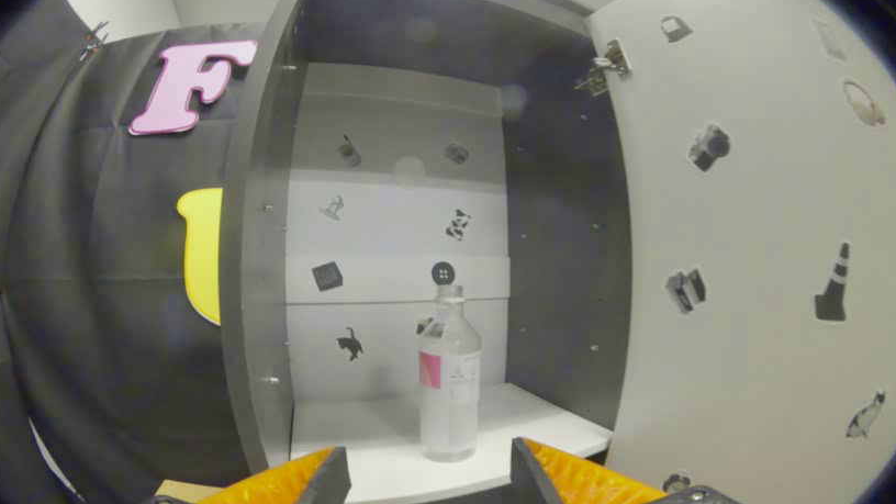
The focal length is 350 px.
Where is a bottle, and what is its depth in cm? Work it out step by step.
Position in the image: (449, 384)
Edges: (420, 371), (481, 371)
Apparent span = 481 − 420 = 61 px
Real span ≈ 1.8 cm
Depth = focal length × real span / apparent span = 350 × 1.8 / 61 = 10.3 cm
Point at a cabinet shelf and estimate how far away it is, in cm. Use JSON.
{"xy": [388, 455], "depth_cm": 10.6}
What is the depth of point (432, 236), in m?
0.167
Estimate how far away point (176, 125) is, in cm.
18.4
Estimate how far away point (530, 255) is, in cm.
16.1
